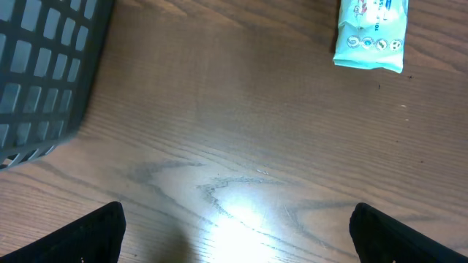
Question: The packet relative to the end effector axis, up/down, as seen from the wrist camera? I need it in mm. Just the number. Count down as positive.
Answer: -69

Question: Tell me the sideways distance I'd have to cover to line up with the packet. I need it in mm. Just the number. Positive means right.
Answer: 151

